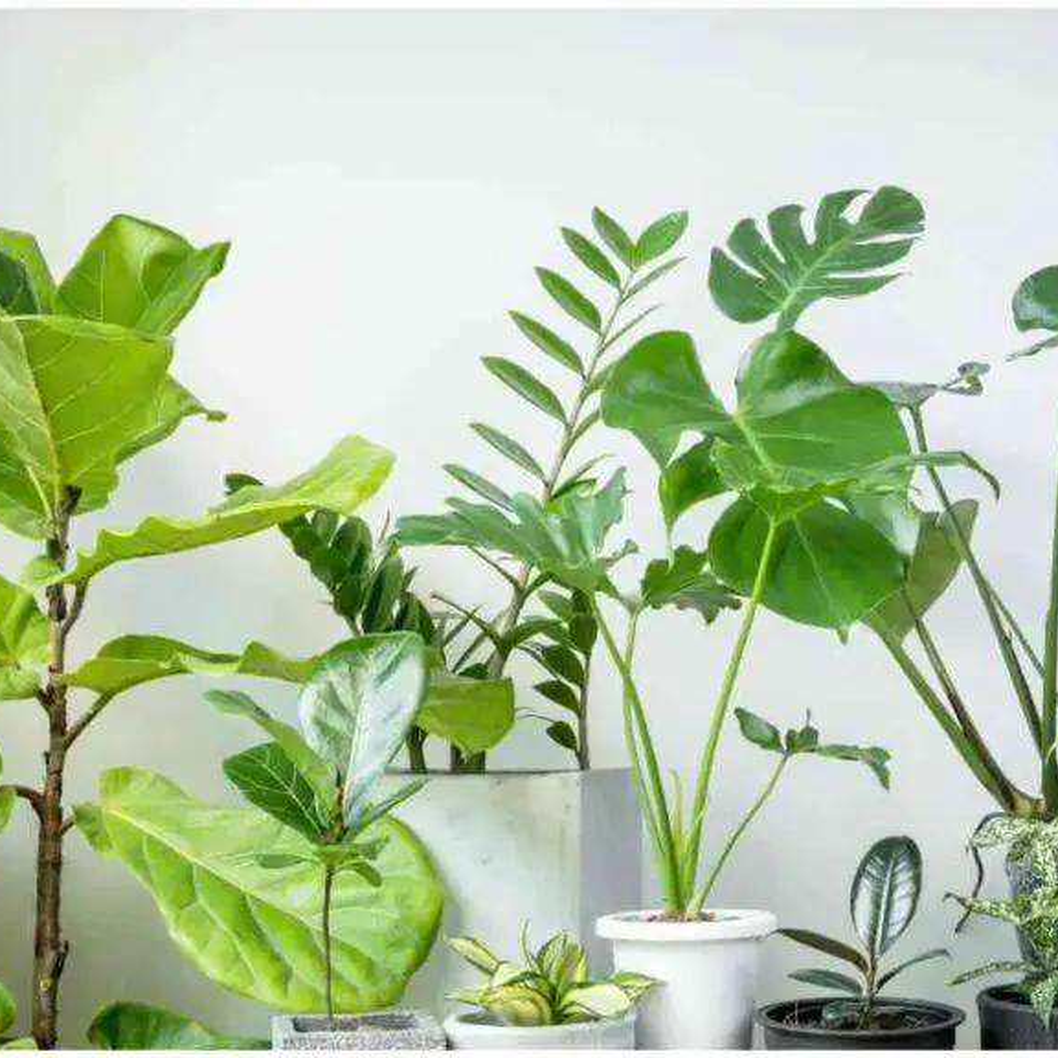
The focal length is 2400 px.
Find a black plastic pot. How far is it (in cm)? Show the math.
Pixel: (818, 1038)
Edge pixels: (752, 1018), (959, 1027)
Size in the image = sqrt((959 - 752)^2 + (1027 - 1018)^2) = 207 px
Real size ≈ 15.2 cm
Depth = focal length * real size / size in the image = 2400 * 15.2 / 207 = 176.2 cm
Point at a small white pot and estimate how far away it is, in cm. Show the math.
Pixel: (537, 1036)
Edge pixels: (445, 1033), (632, 1036)
Size in the image = sqrt((632 - 445)^2 + (1036 - 1033)^2) = 187 px
Real size ≈ 13.4 cm
Depth = focal length * real size / size in the image = 2400 * 13.4 / 187 = 172.0 cm
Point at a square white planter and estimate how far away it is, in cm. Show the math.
Pixel: (524, 862)
Edge pixels: (406, 989), (632, 798)
Size in the image = sqrt((632 - 406)^2 + (989 - 798)^2) = 296 px
Real size ≈ 23.5 cm
Depth = focal length * real size / size in the image = 2400 * 23.5 / 296 = 190.5 cm
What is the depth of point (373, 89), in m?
2.23
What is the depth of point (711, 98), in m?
2.25
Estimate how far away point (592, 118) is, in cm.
223.7
